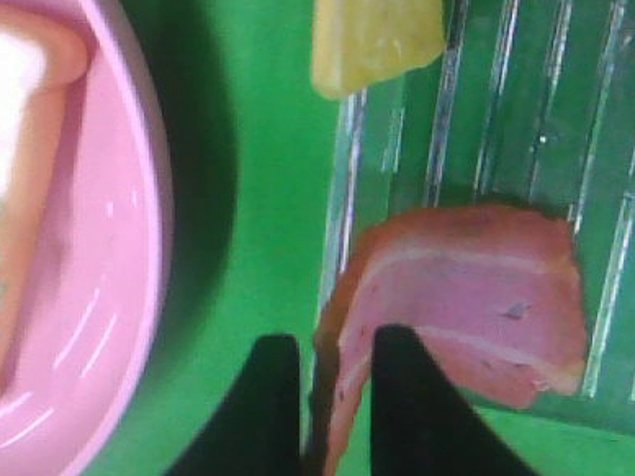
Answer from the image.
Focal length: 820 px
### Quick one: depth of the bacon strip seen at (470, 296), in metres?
Roughly 0.190m

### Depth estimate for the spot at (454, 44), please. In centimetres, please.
Roughly 18.0cm

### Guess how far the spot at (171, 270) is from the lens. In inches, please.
Roughly 8.4in

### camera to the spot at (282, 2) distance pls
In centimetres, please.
Roughly 18.4cm

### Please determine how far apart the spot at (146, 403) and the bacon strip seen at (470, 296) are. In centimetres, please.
Roughly 9.5cm

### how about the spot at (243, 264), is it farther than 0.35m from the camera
No

